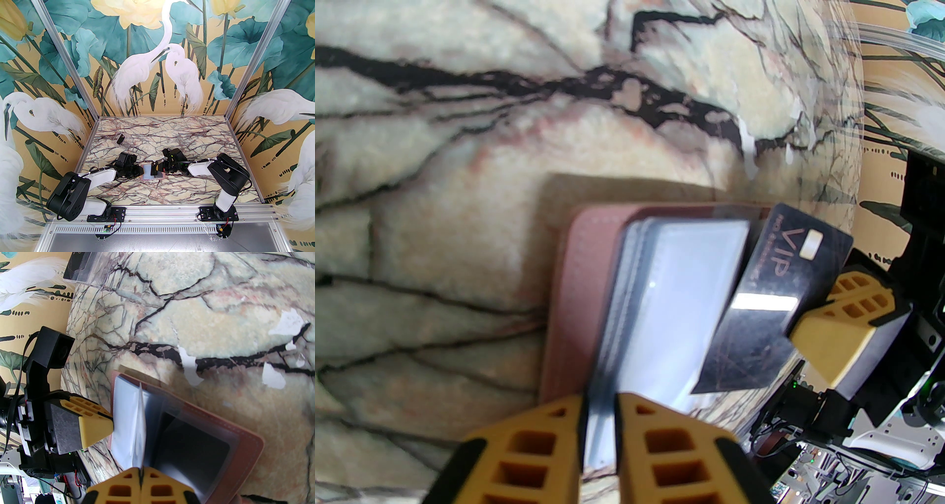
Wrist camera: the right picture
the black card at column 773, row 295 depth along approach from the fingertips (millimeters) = 26
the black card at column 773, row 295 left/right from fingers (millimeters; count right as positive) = 72
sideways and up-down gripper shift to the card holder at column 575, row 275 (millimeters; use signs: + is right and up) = 0, 44
